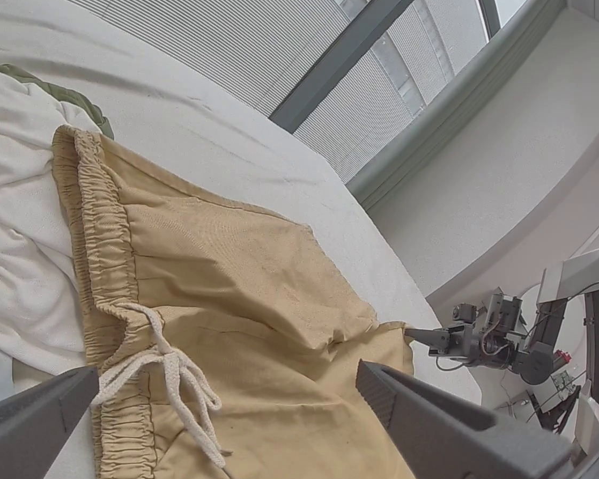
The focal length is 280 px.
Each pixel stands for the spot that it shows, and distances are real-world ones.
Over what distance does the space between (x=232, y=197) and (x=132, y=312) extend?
0.975 feet

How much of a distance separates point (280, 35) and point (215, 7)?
0.33m

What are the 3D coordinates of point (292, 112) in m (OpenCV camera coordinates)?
(-0.014, -0.652, 1.377)

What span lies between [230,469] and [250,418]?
4.2 centimetres

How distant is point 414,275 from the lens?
77.07 inches

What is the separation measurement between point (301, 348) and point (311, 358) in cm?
2.7

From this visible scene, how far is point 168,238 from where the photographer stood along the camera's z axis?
0.17 meters

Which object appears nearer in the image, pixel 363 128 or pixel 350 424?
pixel 350 424

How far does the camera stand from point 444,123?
1764 mm

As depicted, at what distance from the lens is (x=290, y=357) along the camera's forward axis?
249 millimetres

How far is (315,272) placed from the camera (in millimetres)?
459

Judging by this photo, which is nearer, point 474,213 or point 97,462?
point 97,462

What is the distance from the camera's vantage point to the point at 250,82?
1.21 metres

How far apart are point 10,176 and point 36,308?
0.281 ft

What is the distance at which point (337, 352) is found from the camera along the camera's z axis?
1.088 feet

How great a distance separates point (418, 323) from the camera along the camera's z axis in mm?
775

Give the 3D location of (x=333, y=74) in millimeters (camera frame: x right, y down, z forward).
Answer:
(201, -799, 1269)

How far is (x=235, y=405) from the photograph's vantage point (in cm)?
18.7

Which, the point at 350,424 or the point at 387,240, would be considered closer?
the point at 350,424

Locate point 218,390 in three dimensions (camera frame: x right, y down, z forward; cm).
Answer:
(-5.4, 11.2, 18.4)

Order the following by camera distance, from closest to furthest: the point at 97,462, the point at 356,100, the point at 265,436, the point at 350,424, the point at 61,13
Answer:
the point at 97,462, the point at 265,436, the point at 350,424, the point at 61,13, the point at 356,100

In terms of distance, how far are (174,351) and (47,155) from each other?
159 millimetres

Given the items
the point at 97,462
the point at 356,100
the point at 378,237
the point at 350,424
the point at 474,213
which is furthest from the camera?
the point at 474,213
